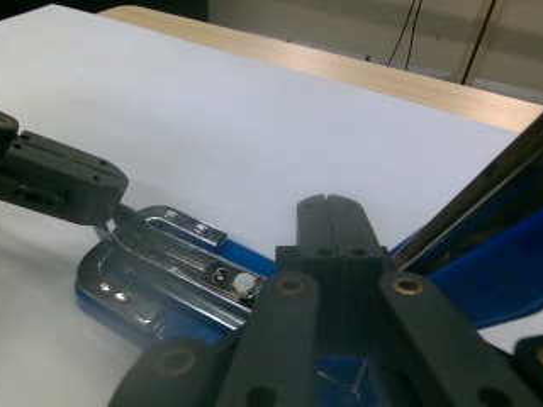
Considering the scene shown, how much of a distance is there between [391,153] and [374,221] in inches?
2.56

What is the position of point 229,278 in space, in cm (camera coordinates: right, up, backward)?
(-1.6, -2.9, -14.1)

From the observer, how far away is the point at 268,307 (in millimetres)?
63

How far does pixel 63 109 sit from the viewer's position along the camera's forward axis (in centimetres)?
27.9

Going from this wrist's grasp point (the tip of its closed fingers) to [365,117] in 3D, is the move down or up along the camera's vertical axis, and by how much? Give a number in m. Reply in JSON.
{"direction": "up", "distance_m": 0.070}

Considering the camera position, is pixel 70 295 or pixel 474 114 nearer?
pixel 70 295

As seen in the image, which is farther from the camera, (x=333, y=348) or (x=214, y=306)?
(x=214, y=306)

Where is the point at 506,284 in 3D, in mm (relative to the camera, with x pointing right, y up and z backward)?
(46, -16, -69)

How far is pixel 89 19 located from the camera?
16.27 inches

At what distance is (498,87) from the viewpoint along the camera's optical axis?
1232mm

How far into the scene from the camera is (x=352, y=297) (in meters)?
0.076

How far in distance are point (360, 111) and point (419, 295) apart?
23.3 centimetres

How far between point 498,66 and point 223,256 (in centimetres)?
139.0

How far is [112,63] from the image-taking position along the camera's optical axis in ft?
1.093

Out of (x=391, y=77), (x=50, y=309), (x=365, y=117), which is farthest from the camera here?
(x=391, y=77)

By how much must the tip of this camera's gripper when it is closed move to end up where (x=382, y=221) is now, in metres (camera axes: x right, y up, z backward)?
(0.045, -0.003, -0.084)

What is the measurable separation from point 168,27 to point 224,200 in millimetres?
331

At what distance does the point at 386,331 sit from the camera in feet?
0.215

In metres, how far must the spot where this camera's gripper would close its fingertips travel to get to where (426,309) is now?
0.053

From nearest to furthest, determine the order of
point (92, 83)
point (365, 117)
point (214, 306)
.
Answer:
point (214, 306)
point (365, 117)
point (92, 83)

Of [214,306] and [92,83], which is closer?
[214,306]

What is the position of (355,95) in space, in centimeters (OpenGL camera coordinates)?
(6.8, 8.7, -29.3)

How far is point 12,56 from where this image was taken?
1.131 ft

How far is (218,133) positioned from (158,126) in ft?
0.140

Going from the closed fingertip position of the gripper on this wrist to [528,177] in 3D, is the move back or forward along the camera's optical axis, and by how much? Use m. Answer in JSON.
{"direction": "back", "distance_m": 0.044}

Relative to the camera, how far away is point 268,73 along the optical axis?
32.0 centimetres

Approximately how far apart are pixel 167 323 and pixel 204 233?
0.043 metres
